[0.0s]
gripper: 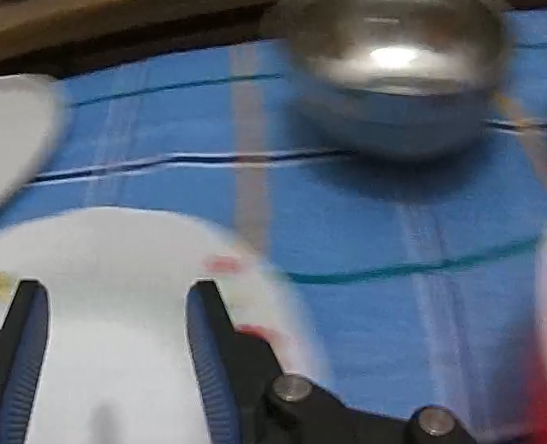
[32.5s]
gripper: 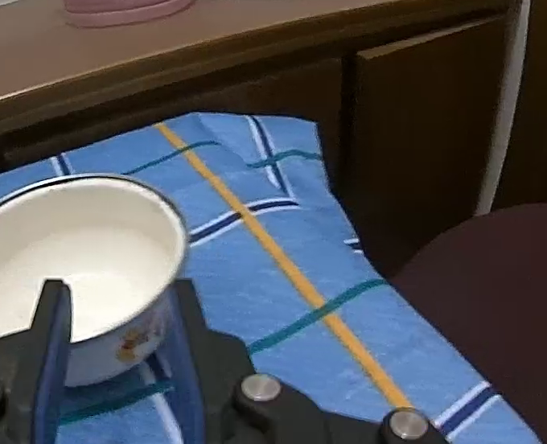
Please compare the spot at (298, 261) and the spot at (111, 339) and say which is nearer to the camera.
The spot at (111, 339)

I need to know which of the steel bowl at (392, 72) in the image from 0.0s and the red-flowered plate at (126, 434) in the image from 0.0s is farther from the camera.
The steel bowl

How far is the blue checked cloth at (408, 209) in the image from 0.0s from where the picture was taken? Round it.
~9 inches

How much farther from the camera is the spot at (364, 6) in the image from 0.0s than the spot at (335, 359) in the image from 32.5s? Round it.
2 inches

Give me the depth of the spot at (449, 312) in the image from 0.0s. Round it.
~8 inches

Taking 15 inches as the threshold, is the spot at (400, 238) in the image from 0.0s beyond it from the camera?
Nope

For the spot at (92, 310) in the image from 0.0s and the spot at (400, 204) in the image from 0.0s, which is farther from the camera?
The spot at (400, 204) in the image from 0.0s

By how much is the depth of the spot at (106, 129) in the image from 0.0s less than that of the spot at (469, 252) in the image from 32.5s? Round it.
6 inches

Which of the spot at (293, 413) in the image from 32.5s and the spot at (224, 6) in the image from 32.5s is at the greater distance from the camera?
The spot at (224, 6) in the image from 32.5s

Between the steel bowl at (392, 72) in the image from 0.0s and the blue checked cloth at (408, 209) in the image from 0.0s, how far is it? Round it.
~3 inches

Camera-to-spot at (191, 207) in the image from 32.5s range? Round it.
~11 inches

